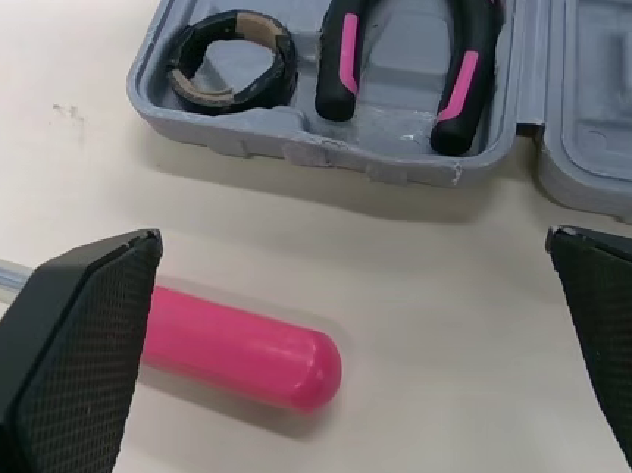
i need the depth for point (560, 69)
approx. 7.1in

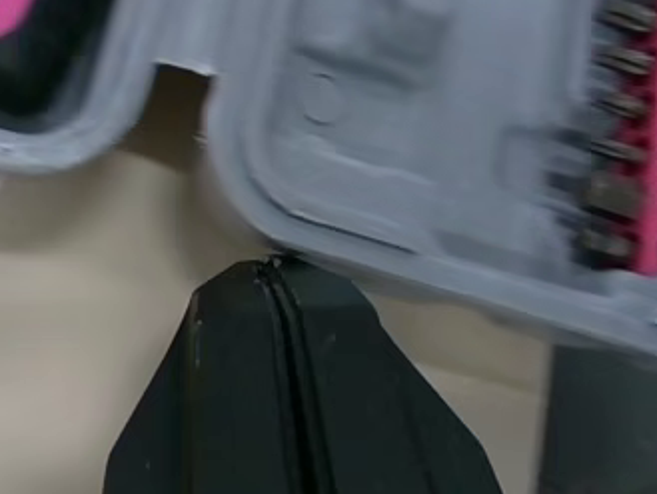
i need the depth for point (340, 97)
approx. 4.4in

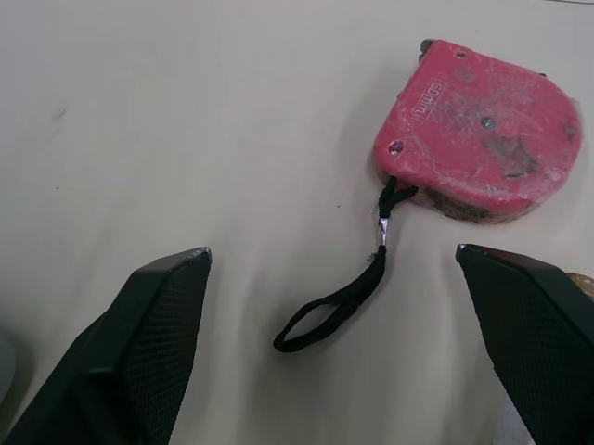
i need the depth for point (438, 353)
approx. 4.1in

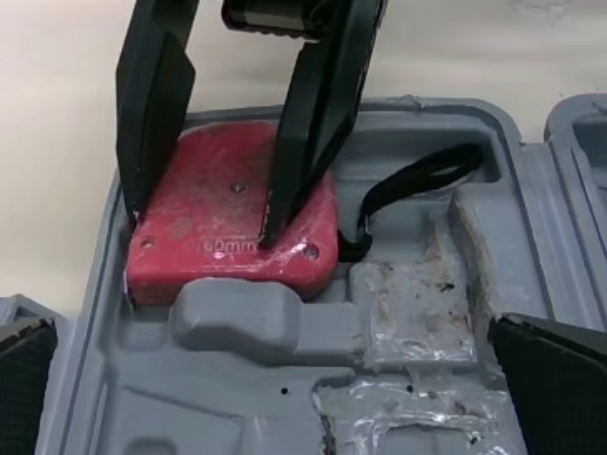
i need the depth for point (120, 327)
approx. 6.9in

